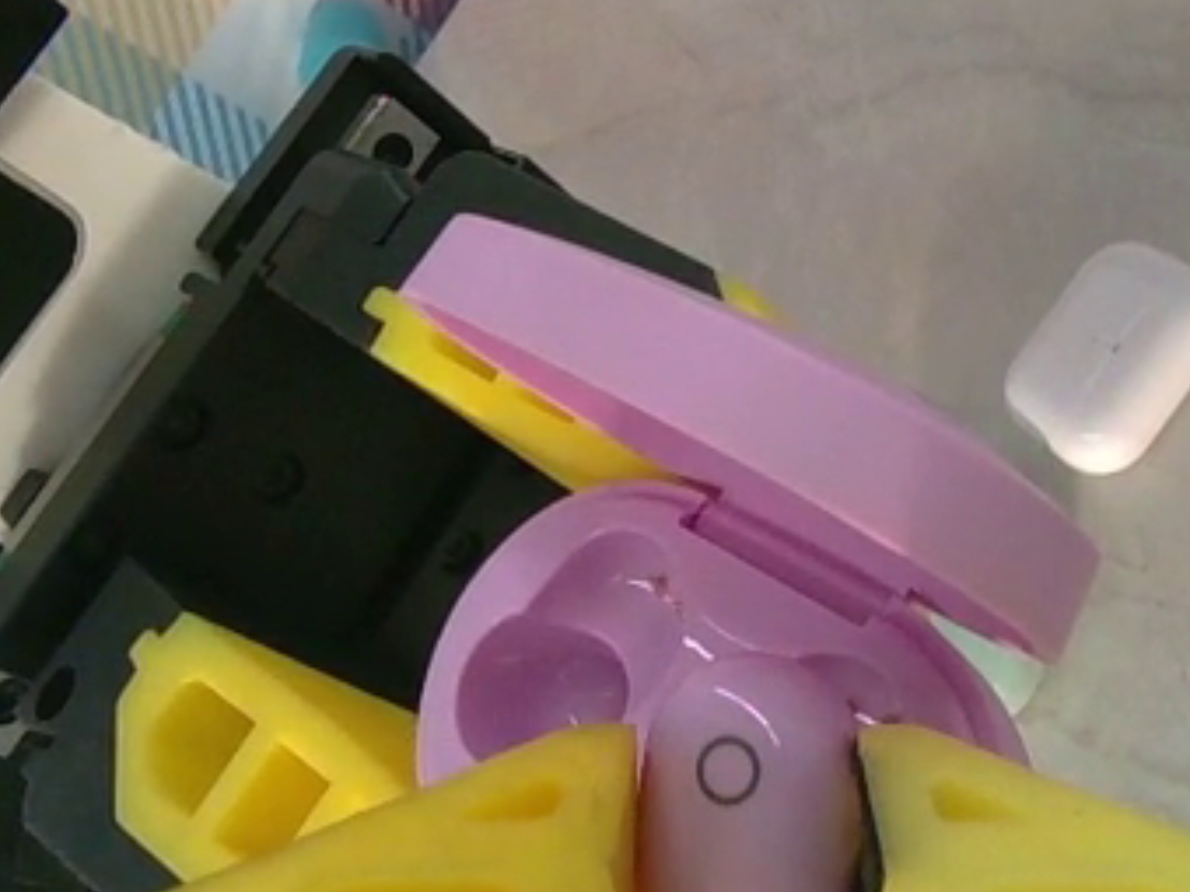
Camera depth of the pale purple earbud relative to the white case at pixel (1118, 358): closer.
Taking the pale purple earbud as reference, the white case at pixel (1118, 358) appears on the right side in the photo.
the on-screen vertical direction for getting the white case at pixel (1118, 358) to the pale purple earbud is down
